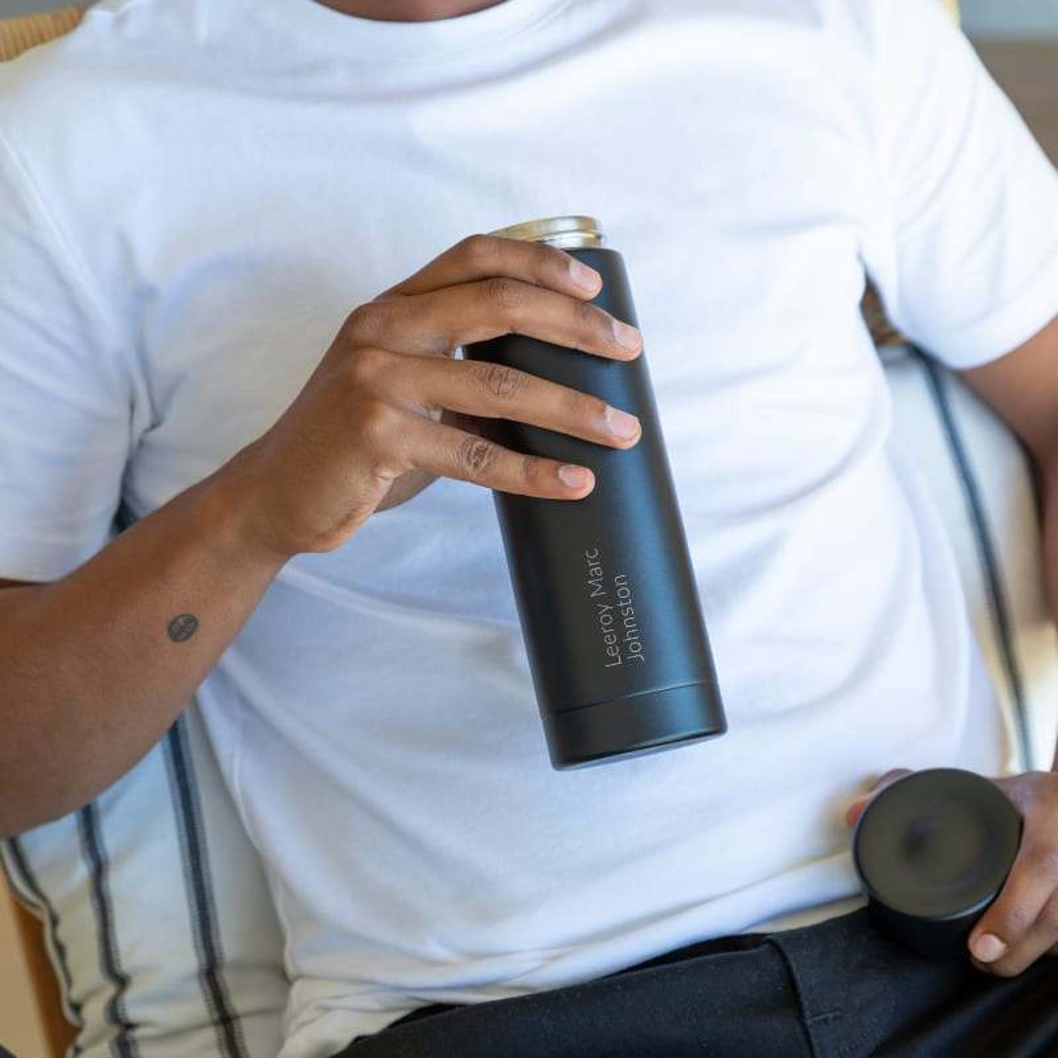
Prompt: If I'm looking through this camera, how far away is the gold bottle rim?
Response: approx. 89.9 cm

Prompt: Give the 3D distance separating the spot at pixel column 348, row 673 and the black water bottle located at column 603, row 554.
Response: approx. 20.5 cm

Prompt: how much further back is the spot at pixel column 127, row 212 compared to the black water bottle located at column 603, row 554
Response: approx. 13.8 cm

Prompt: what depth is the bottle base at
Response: approx. 89.4 cm

